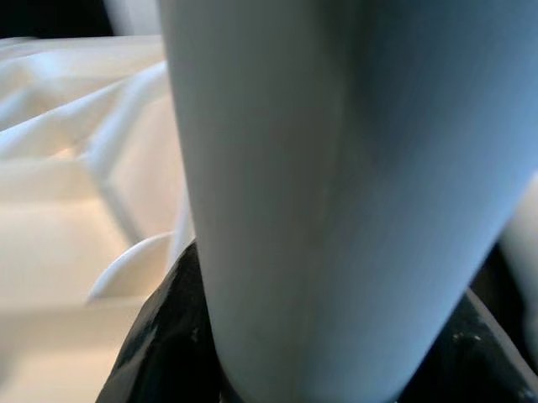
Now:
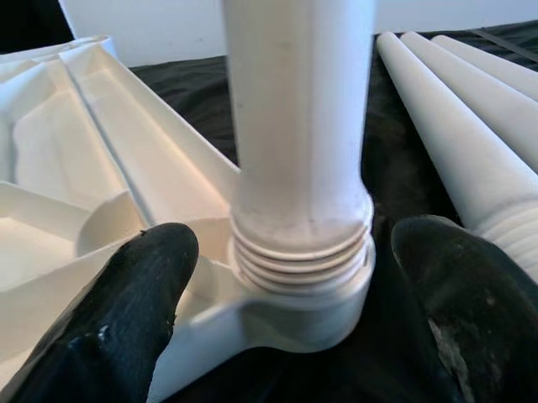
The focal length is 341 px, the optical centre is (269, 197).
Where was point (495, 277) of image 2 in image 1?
on the gripper
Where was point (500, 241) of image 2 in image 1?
out of view
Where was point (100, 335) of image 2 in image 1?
on the gripper
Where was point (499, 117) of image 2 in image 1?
out of view
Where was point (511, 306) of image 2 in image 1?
on the gripper
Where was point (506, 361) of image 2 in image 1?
on the gripper
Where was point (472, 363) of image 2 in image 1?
on the gripper
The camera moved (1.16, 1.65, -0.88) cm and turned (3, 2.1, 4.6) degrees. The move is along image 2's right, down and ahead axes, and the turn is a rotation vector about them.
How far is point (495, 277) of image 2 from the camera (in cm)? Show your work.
Match in image 1: it moves with the camera, so can't triangulate
Depth ~ 6.5 cm
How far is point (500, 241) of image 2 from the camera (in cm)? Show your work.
Match in image 1: out of view, so can't triangulate
Depth ~ 11.9 cm
